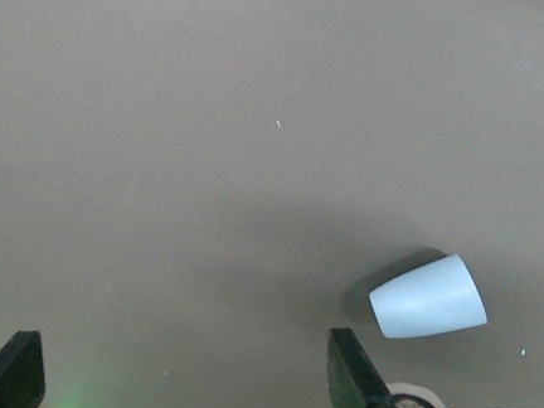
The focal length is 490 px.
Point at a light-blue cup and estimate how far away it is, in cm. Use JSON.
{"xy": [433, 300], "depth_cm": 50.4}
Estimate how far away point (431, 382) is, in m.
0.602
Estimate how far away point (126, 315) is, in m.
0.608
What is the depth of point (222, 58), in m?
0.523
